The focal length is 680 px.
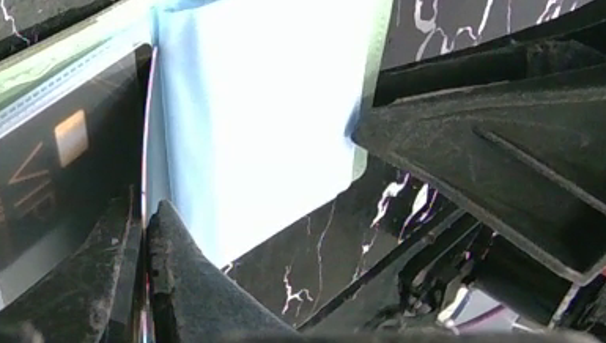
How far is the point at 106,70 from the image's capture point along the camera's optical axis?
0.148 meters

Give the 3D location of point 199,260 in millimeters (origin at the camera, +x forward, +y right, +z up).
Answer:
(104, -16, -14)

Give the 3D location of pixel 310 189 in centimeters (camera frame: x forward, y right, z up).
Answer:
(22.9, 0.2, -0.6)

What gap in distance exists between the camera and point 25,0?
12.7cm

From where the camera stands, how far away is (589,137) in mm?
214

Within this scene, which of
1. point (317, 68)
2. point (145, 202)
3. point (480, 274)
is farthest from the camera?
point (480, 274)

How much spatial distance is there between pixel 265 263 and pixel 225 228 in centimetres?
6.8

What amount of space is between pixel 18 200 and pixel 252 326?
8.2 cm

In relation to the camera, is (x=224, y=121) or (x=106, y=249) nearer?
(x=106, y=249)

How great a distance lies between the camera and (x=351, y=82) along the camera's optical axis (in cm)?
21.7

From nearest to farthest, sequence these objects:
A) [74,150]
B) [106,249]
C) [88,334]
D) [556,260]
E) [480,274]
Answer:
[88,334]
[106,249]
[74,150]
[556,260]
[480,274]

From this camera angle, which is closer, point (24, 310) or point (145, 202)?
point (24, 310)

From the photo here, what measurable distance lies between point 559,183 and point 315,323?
0.163m

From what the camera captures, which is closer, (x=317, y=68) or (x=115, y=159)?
(x=115, y=159)

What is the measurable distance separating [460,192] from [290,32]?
0.082 meters

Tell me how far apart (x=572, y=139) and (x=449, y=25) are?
0.095 meters

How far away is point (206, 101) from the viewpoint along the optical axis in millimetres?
171

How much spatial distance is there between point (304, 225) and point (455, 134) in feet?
0.267

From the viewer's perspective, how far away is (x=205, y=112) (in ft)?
0.568

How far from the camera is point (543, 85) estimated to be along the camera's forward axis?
0.207m

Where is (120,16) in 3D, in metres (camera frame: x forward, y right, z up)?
(0.146, -0.040, 0.035)

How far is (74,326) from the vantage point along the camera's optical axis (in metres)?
0.077

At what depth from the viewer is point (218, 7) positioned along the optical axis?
15.8 cm
